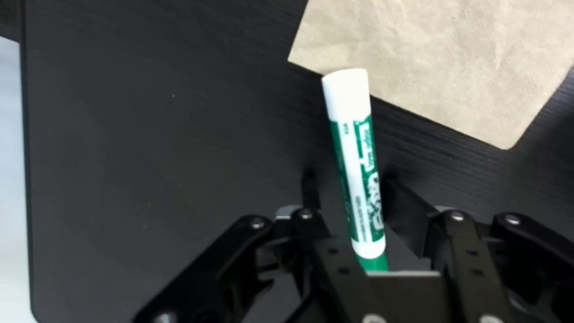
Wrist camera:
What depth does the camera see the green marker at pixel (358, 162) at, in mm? About 141 millimetres
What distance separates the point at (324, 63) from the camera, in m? About 0.141 metres
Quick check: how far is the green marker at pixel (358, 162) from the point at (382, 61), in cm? About 4.3 centimetres
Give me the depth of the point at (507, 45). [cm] About 13.0 centimetres
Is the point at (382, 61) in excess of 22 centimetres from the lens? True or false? False
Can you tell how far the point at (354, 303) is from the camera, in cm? About 7.4 centimetres
